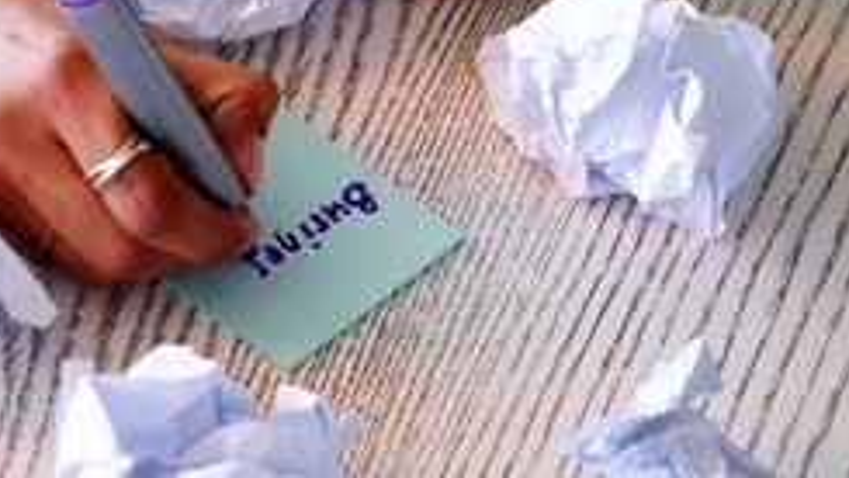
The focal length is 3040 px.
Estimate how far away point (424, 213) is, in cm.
94.3
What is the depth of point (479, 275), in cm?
92.7
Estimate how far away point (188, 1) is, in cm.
99.1
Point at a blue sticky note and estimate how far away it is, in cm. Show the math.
Location: (317, 251)
Opposite edges: (226, 327), (393, 185)
Size in pixels = √((393 − 226)² + (327 − 185)²) = 219 px
Real size ≈ 6.7 cm
Distance = focal length × real size ÷ size in pixels = 3040 × 6.7 ÷ 219 = 93.0 cm
